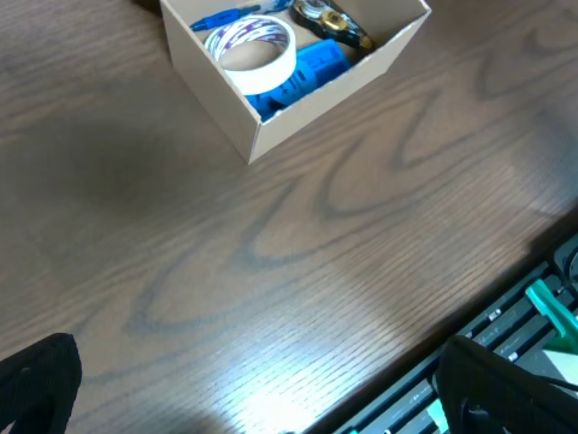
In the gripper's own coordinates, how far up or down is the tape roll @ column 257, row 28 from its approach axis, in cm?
7.0 centimeters up
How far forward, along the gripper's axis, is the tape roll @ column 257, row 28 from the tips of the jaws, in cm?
roughly 37.6 centimeters
